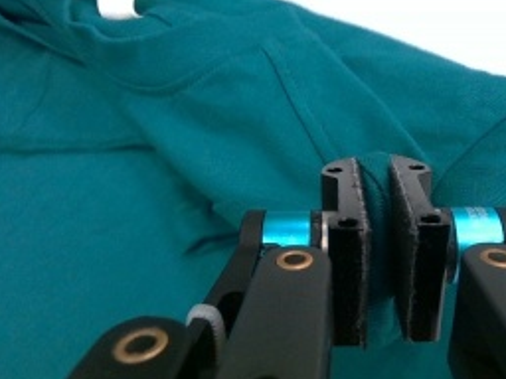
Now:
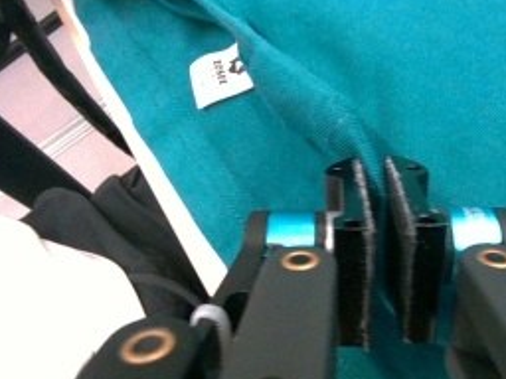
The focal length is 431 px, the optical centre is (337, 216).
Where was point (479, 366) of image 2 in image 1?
on the gripper
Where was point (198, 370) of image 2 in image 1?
on the gripper
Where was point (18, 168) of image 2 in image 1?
out of view
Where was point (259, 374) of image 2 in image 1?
on the gripper
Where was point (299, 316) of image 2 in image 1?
on the gripper
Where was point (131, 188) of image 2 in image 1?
out of view
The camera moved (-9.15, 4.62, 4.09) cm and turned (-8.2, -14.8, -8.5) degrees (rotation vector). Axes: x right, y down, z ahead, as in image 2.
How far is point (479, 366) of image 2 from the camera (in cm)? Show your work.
Same point in image 1: it moves with the camera, so can't triangulate
Estimated depth: about 7.7 cm
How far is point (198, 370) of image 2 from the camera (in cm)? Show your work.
Same point in image 1: it moves with the camera, so can't triangulate
Estimated depth: about 6.0 cm
